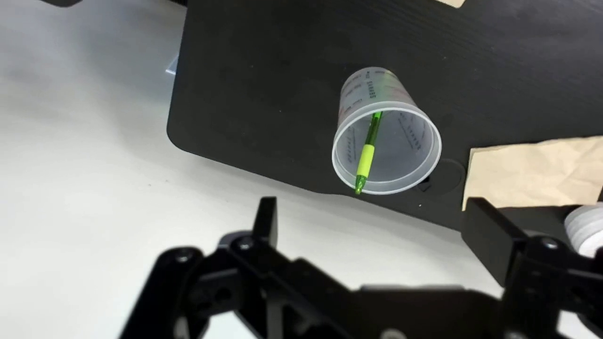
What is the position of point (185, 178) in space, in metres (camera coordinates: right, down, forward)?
(-0.194, 0.012, 0.565)

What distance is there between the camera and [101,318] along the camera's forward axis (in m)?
0.430

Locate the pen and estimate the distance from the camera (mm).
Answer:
(366, 159), 318 mm

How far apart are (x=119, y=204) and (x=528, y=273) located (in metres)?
0.531

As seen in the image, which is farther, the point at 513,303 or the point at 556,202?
the point at 556,202

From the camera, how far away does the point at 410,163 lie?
328 mm

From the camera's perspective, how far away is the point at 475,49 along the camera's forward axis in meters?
0.344

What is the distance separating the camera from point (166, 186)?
0.547m

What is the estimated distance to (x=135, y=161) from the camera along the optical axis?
1.823ft

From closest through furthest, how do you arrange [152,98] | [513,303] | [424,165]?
[513,303], [424,165], [152,98]

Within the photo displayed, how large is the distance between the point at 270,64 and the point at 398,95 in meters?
0.143

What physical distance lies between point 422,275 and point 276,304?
0.593 metres

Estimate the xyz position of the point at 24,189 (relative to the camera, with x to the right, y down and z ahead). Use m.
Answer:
(-0.386, 0.025, 0.477)

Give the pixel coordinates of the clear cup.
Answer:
[400,150]

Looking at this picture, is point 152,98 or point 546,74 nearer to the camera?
point 546,74

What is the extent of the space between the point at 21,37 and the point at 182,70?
1.654ft

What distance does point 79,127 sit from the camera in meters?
0.561

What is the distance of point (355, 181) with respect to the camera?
32.2cm

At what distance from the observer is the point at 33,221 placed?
46.1 cm
